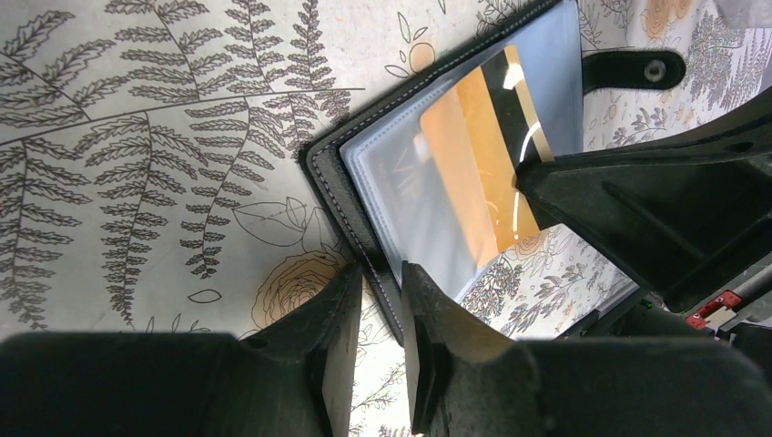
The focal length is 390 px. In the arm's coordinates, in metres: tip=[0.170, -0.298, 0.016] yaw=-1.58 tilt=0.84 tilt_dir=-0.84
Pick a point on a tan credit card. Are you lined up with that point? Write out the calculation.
Tan credit card: at (481, 127)
Where the gripper would land if it went straight down: (378, 269)
Gap right in the image ~ 0.049 m
Gap up in the image ~ 0.050 m
Image right, in the arm's axes = (cos(yaw), sin(yaw)) = (cos(-1.58), sin(-1.58)) = (-0.009, -1.000)
Image up, in the arm's axes = (-sin(yaw), cos(yaw)) = (1.000, -0.009)
Move = gap right * image right + gap up * image up = 0.049 * (-0.009, -1.000) + 0.050 * (1.000, -0.009) = (0.050, -0.049) m
Goal = tip + move = (0.170, -0.298) + (0.050, -0.049) = (0.220, -0.347) m
Length of the move = sqrt(0.050**2 + (-0.049)**2) = 0.070 m
Lined up (within 0.02 m)? 0.070 >= 0.02, so no
